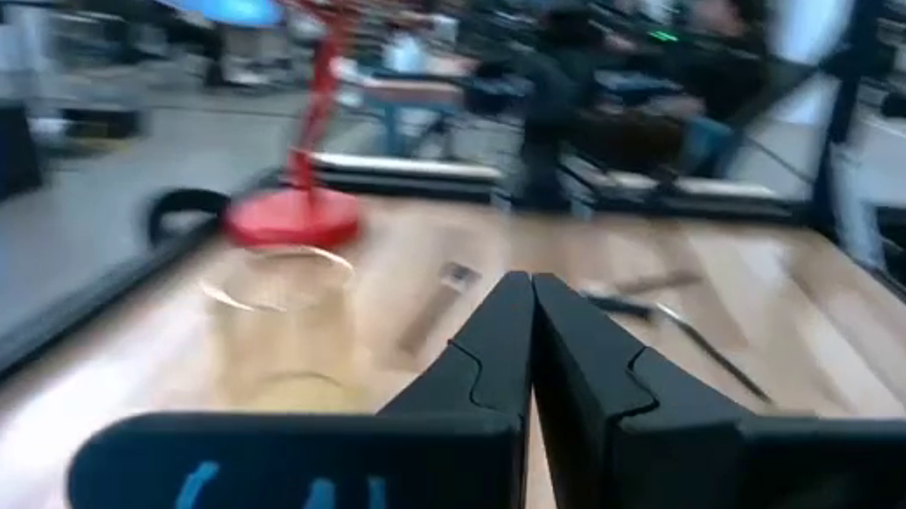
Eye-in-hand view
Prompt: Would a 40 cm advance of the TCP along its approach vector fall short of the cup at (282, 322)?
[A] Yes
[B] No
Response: B

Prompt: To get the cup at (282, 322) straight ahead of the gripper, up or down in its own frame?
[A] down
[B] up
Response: A

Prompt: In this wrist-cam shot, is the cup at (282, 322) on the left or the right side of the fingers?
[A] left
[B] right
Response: A

